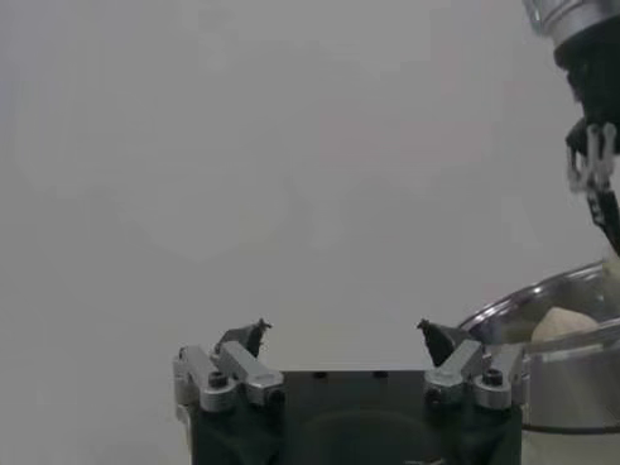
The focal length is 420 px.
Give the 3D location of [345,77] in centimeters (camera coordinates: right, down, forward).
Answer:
(6.2, -26.9, 72.9)

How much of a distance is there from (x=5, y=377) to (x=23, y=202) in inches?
10.53

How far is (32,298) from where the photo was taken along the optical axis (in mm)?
646

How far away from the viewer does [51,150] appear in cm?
66.4

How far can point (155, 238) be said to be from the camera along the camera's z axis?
66.5cm

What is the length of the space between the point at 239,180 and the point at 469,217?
1.339 feet

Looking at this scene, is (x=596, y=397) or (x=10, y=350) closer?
(x=596, y=397)

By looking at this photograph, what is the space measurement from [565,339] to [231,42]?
2.136ft

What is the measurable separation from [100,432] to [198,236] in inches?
13.23

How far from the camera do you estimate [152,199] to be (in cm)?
66.8

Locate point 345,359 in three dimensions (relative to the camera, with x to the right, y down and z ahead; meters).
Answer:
(0.058, 0.206, 0.672)

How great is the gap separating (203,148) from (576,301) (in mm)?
580

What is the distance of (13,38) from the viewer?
0.675 metres

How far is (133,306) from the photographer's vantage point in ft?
2.148

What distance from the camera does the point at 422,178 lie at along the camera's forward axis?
739 millimetres

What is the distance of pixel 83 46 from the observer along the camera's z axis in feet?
2.232

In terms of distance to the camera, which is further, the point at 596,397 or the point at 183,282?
the point at 183,282

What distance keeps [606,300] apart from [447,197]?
0.308m

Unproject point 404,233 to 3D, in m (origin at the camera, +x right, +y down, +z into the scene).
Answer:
(0.165, 0.001, 0.722)

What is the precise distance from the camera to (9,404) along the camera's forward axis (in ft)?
2.083
